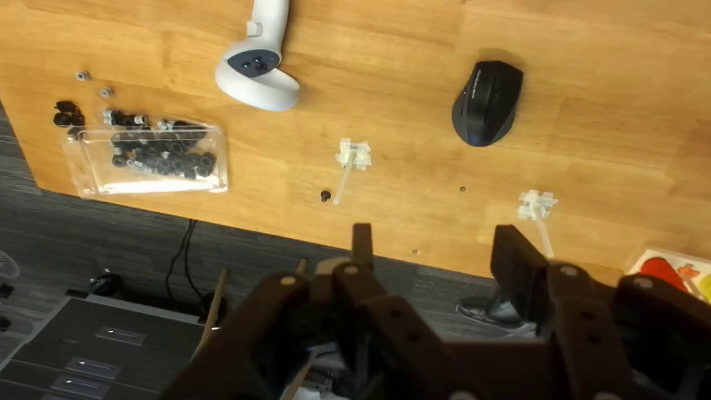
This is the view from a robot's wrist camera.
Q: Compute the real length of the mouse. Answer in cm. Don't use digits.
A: Ten centimetres.
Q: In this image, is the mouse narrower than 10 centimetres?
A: Yes.
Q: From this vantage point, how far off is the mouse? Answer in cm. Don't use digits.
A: Forty-six centimetres.
